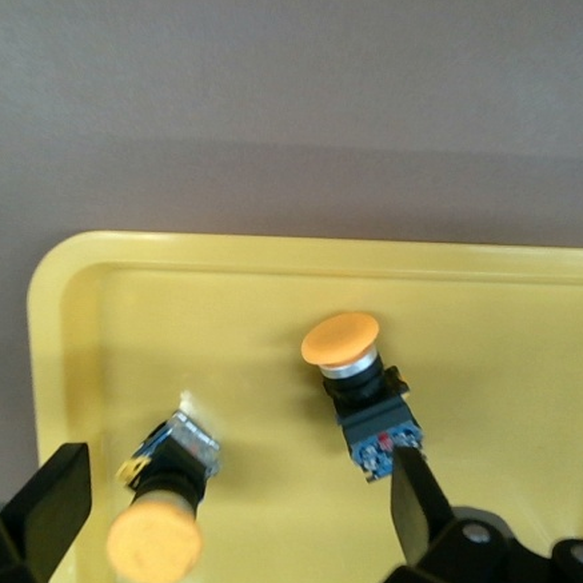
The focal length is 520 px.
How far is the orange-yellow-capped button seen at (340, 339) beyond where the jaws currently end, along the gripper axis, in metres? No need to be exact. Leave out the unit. 0.09
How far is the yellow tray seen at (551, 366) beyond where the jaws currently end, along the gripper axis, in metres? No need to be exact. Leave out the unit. 0.11
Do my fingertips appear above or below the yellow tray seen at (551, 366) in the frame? below
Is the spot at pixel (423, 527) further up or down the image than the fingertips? down
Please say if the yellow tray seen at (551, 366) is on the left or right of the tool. right
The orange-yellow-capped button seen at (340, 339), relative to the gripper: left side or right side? right
